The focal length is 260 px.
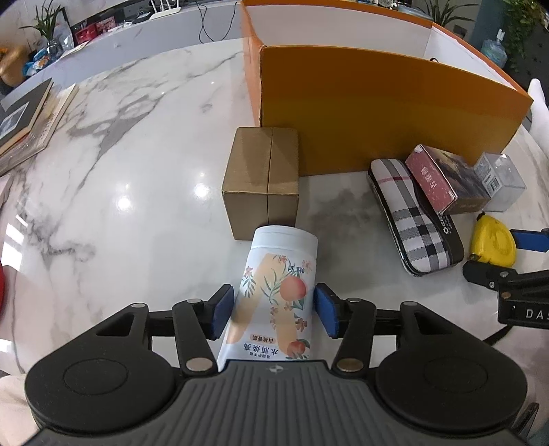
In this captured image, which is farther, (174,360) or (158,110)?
(158,110)

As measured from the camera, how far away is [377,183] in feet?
0.639

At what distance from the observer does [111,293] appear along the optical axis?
16.4 centimetres

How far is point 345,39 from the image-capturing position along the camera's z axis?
0.280m

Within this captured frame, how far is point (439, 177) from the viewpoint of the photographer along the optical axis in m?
0.164

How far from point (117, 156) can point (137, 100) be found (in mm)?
125

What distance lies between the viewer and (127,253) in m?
0.181

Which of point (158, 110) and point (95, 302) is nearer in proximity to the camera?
point (95, 302)

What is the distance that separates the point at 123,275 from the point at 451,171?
276mm

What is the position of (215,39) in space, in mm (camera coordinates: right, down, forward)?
(-376, -1184, 1244)

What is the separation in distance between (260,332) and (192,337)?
5.5 centimetres

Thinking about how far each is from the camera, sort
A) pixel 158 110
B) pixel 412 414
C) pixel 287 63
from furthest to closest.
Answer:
pixel 158 110
pixel 287 63
pixel 412 414

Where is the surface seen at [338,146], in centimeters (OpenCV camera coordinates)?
(4.9, -6.5, 19.0)

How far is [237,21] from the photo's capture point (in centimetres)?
116.2

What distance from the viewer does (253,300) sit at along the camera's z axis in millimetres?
131

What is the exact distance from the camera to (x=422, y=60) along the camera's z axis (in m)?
0.122

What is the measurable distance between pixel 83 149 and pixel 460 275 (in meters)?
0.434

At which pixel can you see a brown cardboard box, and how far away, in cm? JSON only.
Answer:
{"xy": [264, 182], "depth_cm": 14.1}
